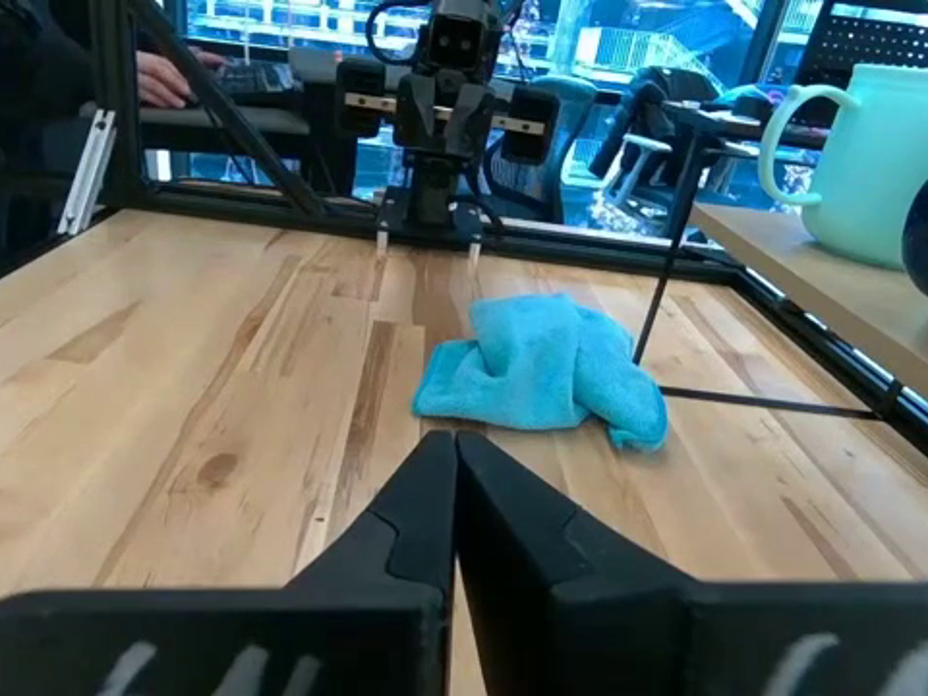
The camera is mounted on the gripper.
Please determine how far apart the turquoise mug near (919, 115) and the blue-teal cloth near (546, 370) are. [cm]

My estimate is 23.0 centimetres.

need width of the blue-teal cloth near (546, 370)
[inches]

Best guess: 6.2 inches.

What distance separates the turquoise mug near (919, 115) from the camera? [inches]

I'd say 11.4 inches.

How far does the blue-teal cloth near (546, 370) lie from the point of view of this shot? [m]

That's 0.421 metres.

